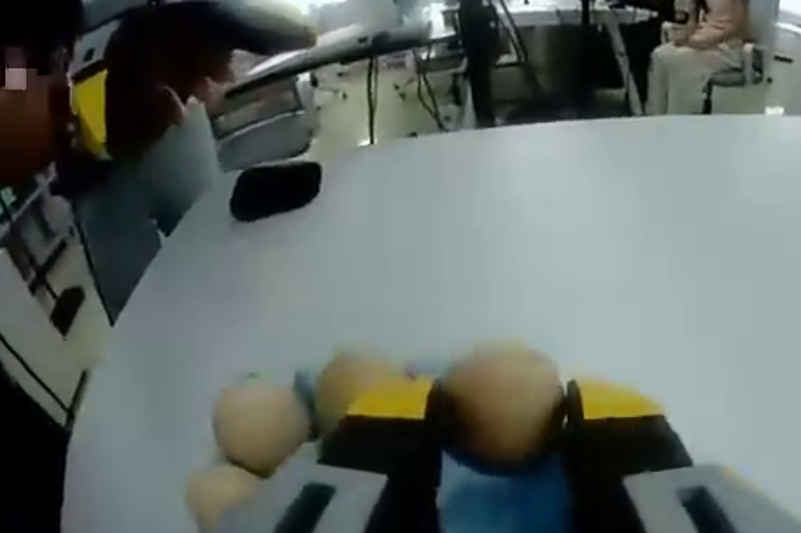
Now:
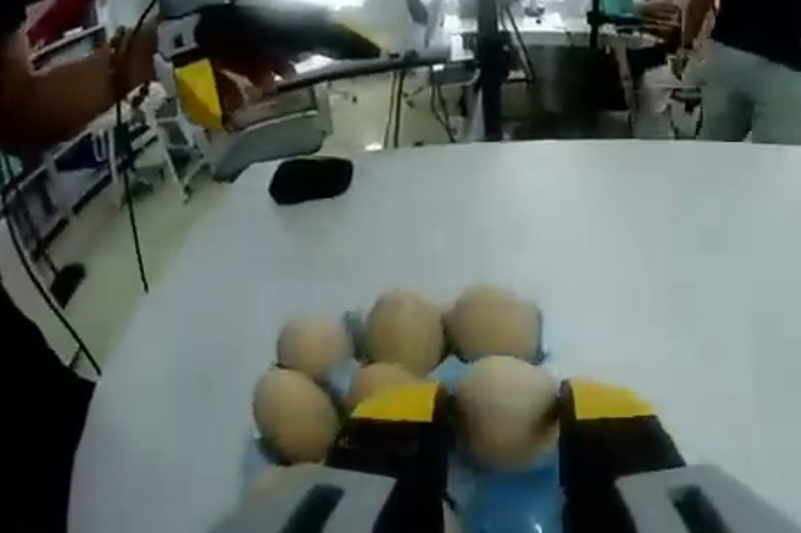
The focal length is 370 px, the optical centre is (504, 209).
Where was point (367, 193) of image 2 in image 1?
[339, 199]
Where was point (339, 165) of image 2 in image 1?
[308, 170]
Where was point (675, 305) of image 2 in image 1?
[718, 322]
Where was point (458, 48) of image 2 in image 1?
[438, 25]
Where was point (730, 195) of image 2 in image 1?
[758, 175]
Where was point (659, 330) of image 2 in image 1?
[703, 358]
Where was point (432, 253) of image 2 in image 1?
[411, 272]
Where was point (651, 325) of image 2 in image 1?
[691, 352]
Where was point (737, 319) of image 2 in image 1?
[789, 333]
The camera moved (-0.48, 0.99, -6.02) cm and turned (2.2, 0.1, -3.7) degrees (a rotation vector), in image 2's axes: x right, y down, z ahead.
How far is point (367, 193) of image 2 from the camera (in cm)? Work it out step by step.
In image 1: (339, 199)
Lens distortion: too large to triangulate
Depth by eye: about 36.4 cm
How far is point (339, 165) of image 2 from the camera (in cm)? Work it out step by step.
In image 1: (308, 170)
Lens distortion: too large to triangulate
Depth by eye: about 36.8 cm
